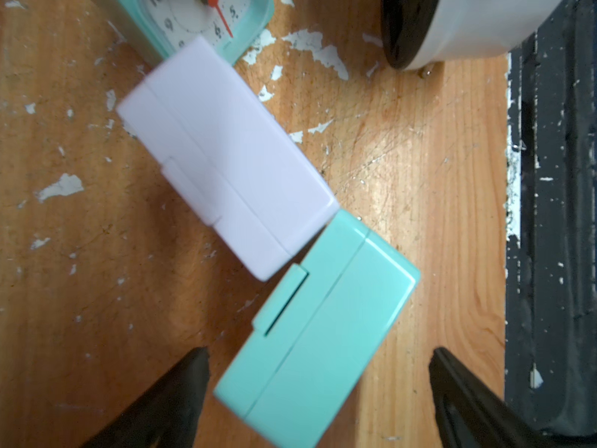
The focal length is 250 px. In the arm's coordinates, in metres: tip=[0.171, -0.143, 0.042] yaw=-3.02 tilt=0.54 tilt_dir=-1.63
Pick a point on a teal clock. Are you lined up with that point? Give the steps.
Teal clock: at (159, 25)
Spot straight below the gripper: (315, 358)
Offset right in the picture ≈ -0.054 m
Offset up in the picture ≈ 0.109 m
Picture right, in the arm's axes = (cos(yaw), sin(yaw)) = (cos(-3.02), sin(-3.02)) = (-0.993, -0.121)
Picture up, in the arm's axes = (-sin(yaw), cos(yaw)) = (0.121, -0.993)
Move = offset right · picture right + offset up · picture up = -0.054 · (-0.993, -0.121) + 0.109 · (0.121, -0.993) = (0.067, -0.102) m
New position = tip + move = (0.171, -0.143) + (0.067, -0.102) = (0.238, -0.245) m
Distance to move = √(0.067² + (-0.102)²) = 0.122 m
Lined up (within 0.02 m)? 0.122 ≥ 0.02, so no
